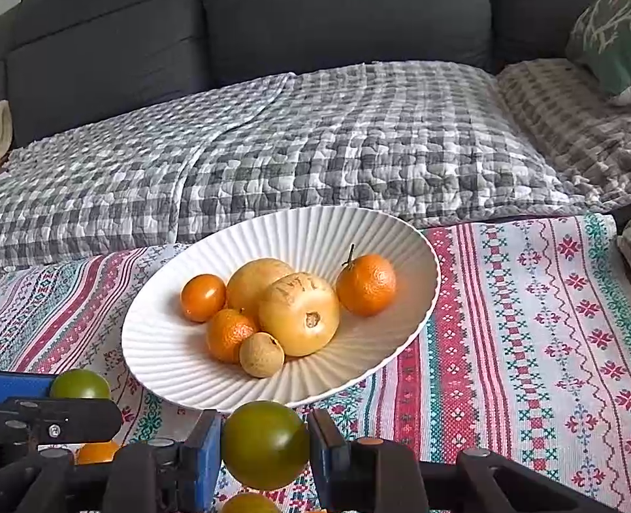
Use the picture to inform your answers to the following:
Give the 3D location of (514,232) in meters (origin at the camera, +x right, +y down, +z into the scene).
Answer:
(0.149, -0.021, 0.342)

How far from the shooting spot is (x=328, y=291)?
0.974 feet

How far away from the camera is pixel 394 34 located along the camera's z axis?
801 mm

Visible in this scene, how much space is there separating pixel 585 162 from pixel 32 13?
4.330 ft

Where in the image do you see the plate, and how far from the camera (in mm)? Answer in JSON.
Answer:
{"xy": [412, 249], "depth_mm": 328}

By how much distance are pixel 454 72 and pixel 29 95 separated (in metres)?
0.996

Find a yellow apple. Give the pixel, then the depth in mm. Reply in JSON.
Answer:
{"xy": [300, 313], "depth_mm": 287}

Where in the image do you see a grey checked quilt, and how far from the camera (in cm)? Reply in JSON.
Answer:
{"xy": [300, 152], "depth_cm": 47.5}

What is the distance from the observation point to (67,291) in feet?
1.492

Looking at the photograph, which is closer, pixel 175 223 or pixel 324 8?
pixel 175 223

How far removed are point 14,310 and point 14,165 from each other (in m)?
0.645

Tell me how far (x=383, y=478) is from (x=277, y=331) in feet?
0.690

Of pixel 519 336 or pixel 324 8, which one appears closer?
pixel 519 336

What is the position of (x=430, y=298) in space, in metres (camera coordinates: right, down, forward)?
(0.066, 0.023, 0.274)

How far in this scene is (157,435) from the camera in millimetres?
280

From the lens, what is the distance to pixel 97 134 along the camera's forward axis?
2.848 ft

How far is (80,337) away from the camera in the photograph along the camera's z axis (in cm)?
38.0

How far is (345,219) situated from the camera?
0.385 m

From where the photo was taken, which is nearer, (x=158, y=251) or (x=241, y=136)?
(x=158, y=251)

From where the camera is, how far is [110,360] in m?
0.341
